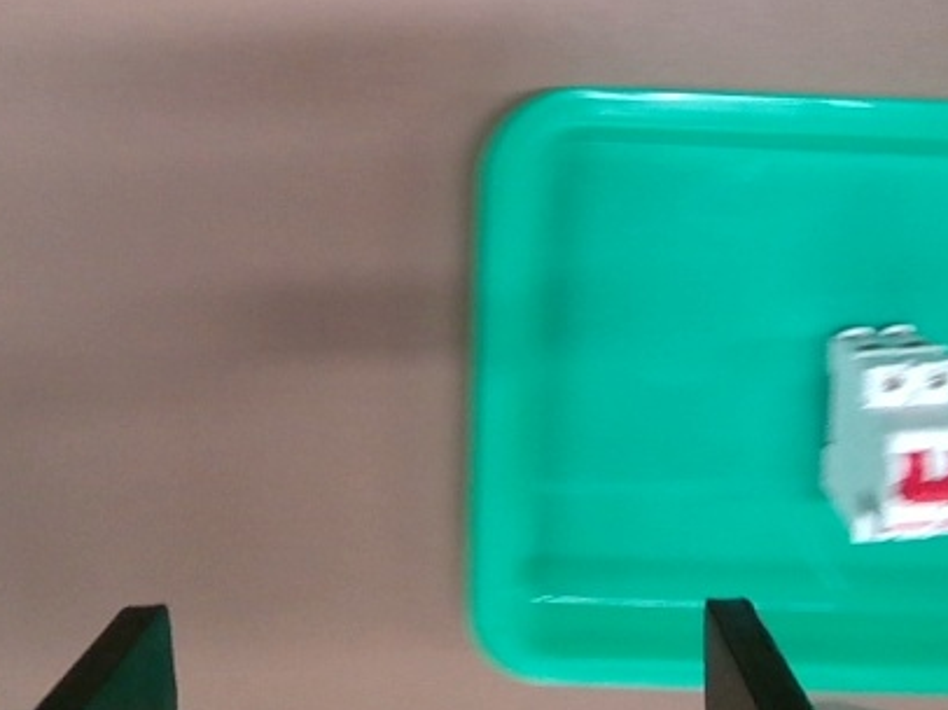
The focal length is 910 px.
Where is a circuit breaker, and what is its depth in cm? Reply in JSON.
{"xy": [904, 435], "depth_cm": 32.9}
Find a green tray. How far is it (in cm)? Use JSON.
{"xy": [563, 426], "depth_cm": 39.8}
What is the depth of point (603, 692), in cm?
44.4
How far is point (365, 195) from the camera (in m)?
0.367
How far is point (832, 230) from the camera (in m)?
0.371
